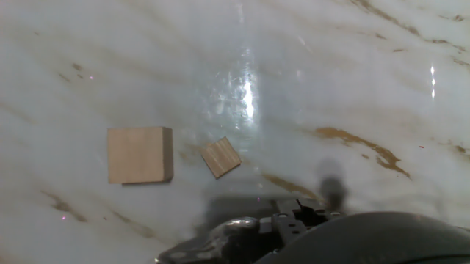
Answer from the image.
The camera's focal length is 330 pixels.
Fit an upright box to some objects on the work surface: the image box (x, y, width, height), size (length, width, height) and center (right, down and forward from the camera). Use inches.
small wooden block: [107, 127, 66, 56], [2.1, 1.9, 1.9], [-3.5, 0.9, 12.7] in

